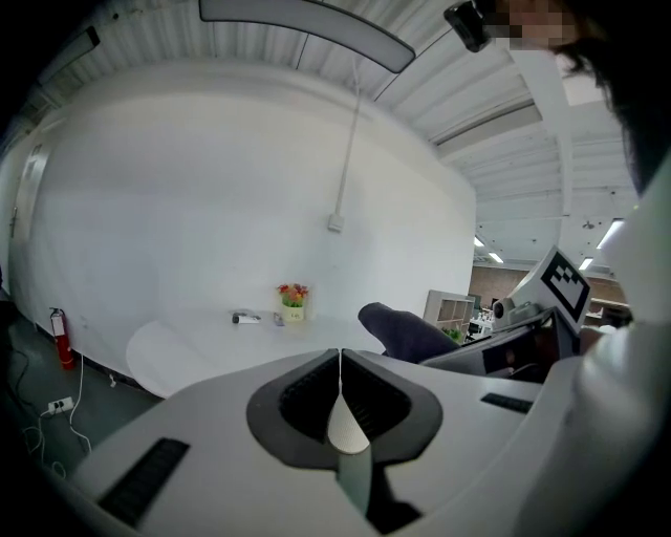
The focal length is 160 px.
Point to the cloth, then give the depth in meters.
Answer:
(410, 329), 0.142 meters

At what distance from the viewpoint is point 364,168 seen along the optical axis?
99.1 cm

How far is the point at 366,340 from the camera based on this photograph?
73.7cm

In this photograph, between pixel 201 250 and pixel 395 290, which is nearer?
pixel 201 250

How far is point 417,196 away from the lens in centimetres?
121.0

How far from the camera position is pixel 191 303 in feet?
2.19

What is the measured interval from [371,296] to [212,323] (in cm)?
94.7

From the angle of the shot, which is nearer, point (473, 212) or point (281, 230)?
point (281, 230)

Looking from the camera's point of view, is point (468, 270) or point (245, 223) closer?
point (245, 223)

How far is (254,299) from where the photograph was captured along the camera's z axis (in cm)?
80.4

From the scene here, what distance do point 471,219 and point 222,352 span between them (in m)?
2.61

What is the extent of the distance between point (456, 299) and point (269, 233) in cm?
174.8

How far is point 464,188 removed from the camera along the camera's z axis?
1559 mm

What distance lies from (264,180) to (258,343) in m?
0.81

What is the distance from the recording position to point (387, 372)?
0.237 ft

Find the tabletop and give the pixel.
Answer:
[199, 352]

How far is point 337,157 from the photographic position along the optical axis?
0.91 m

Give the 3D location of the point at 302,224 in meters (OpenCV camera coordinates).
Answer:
(-0.201, -0.267, 0.872)

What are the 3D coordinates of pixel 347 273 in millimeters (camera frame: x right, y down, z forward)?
(63, 10, 1010)
